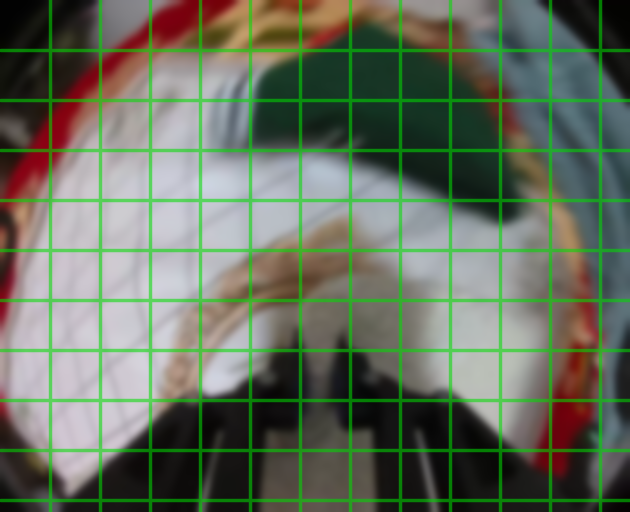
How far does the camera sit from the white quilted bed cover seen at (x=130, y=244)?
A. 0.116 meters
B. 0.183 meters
B
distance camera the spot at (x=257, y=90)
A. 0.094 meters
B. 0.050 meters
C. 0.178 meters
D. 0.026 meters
C
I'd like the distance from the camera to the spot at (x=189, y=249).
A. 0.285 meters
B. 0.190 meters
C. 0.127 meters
B
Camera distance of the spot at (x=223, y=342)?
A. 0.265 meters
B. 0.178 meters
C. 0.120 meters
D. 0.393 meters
B
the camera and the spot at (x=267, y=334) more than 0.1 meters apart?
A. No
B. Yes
B
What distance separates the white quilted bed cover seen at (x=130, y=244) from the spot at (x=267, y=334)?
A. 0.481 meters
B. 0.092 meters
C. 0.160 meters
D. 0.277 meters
C
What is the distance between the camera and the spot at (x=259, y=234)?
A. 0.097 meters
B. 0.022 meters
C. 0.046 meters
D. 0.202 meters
D
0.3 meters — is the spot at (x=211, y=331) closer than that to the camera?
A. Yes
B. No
A
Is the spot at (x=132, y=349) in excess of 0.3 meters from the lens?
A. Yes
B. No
B
